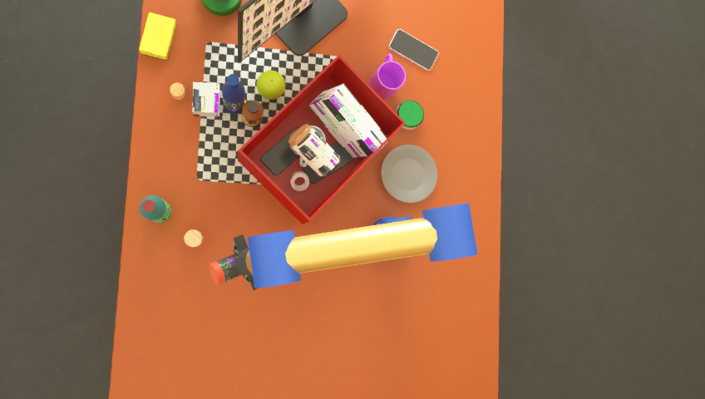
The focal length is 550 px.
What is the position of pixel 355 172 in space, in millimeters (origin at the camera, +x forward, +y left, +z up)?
(1481, -8, 72)

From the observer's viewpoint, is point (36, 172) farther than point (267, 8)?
Yes

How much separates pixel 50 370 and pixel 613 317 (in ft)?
7.59

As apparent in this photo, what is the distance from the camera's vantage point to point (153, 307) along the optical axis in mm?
1506

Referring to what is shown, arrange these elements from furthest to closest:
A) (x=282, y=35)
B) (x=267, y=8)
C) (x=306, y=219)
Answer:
(x=282, y=35), (x=306, y=219), (x=267, y=8)

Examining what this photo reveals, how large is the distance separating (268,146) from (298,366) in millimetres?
634

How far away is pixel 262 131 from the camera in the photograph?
145.6 cm

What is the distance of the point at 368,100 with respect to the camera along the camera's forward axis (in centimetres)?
158.1

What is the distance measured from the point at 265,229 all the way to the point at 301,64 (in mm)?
505

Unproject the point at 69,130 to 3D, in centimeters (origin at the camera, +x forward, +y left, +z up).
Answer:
(209.3, 107.0, 26.2)

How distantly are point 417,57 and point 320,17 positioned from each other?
1.061ft

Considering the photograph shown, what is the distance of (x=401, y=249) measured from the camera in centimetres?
105.5

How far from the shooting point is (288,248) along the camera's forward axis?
41.81 inches

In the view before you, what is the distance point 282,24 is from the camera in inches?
60.43

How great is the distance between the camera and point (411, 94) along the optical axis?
1.72 meters

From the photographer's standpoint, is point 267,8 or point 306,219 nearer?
point 267,8

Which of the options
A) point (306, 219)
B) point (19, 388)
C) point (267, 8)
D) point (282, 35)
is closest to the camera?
point (267, 8)

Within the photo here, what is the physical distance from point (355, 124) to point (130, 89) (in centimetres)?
112.0

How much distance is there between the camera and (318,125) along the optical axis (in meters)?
1.64

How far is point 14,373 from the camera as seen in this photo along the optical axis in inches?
77.90

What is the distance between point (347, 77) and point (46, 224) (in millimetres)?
1294

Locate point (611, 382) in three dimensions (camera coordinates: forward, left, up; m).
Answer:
(2.449, -1.146, -0.811)

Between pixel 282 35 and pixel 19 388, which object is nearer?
pixel 282 35
